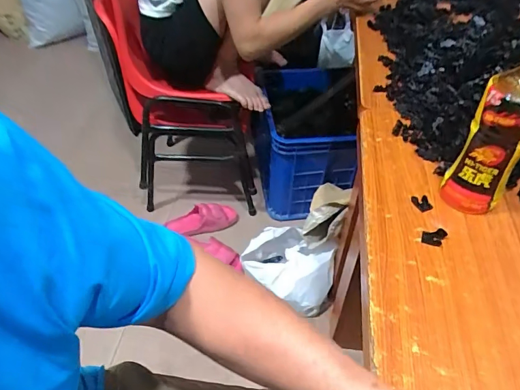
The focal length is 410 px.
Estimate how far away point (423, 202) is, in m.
0.50
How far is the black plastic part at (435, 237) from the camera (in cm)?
47.3
